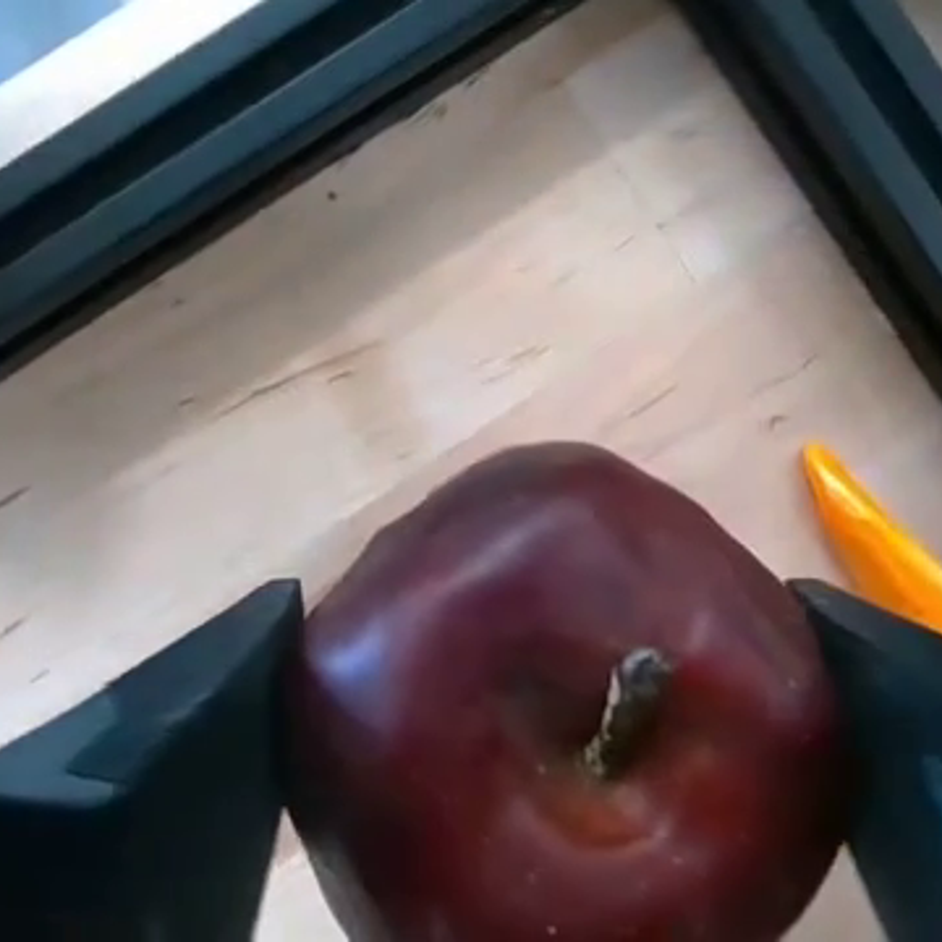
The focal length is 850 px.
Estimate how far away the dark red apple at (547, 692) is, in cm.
8.6
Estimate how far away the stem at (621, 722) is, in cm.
8.6
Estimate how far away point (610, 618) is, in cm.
8.1
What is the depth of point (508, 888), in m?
0.076
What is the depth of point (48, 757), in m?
0.063
